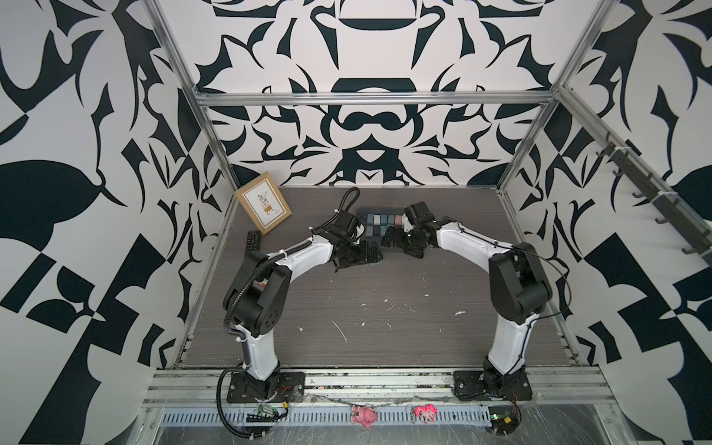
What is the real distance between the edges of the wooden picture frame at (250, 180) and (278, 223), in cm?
19.4
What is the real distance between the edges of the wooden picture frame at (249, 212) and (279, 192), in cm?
13.4
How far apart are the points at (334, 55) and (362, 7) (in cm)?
14.8
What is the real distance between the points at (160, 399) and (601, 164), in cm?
134.9
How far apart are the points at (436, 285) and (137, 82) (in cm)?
102.9
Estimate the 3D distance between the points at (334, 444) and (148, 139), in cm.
91.0
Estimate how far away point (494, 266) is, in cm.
51.6
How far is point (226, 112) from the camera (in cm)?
100.3
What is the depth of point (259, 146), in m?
1.105
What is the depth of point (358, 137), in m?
1.084
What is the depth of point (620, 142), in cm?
70.7
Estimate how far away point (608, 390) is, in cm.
75.8
